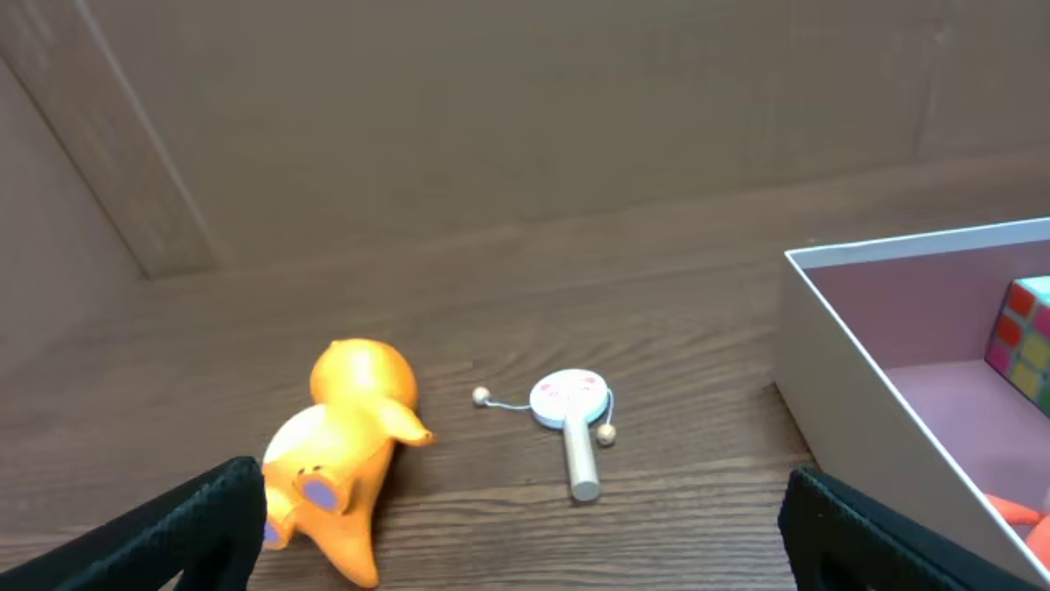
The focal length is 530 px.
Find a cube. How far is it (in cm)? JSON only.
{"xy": [1019, 343], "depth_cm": 28.9}
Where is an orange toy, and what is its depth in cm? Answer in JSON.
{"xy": [330, 450], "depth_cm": 24.7}
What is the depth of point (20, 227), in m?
0.537
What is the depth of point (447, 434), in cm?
34.3
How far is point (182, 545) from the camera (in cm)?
7.3
